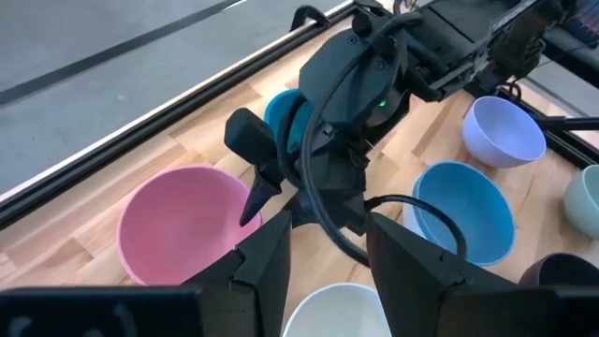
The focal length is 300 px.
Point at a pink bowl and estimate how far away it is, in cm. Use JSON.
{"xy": [180, 229], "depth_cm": 38.7}
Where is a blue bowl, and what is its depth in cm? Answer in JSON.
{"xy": [452, 186], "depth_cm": 46.8}
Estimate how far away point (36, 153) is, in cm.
129.9
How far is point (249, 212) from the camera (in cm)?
33.1
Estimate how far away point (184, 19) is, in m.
2.001
